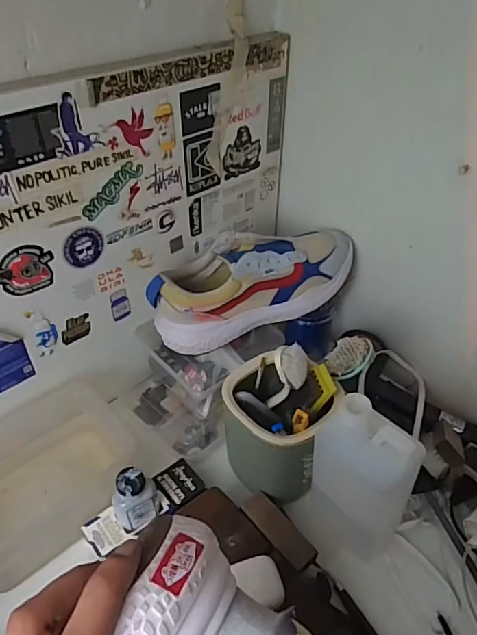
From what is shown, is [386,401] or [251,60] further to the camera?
[386,401]

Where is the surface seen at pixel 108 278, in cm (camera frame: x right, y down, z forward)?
(-16.5, -4.9, 60.2)

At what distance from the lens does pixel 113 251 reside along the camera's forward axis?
58.6 centimetres

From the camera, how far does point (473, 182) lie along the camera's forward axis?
53.4cm

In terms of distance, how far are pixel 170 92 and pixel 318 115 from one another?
0.22 meters

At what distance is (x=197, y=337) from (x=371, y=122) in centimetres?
35.2

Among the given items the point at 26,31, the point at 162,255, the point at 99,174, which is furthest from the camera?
the point at 162,255

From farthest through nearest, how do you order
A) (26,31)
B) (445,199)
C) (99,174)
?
1. (445,199)
2. (99,174)
3. (26,31)

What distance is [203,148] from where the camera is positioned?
0.60 metres

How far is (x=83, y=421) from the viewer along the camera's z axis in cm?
65.0

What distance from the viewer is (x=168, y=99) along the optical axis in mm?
535

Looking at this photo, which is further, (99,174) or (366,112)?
(366,112)

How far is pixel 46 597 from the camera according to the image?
22.4cm

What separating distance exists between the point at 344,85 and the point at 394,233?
20.2 centimetres

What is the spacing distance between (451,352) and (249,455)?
0.32m

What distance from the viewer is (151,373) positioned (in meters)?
0.71

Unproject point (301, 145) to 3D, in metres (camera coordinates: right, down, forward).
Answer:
(0.092, -0.250, 0.686)

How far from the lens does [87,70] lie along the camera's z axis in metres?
0.47

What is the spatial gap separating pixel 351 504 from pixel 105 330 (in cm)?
37.5

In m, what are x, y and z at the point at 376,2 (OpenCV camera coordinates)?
(0.154, -0.352, 0.529)

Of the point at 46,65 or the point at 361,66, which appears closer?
the point at 46,65

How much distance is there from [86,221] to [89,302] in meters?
0.11

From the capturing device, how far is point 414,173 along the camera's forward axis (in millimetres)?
590
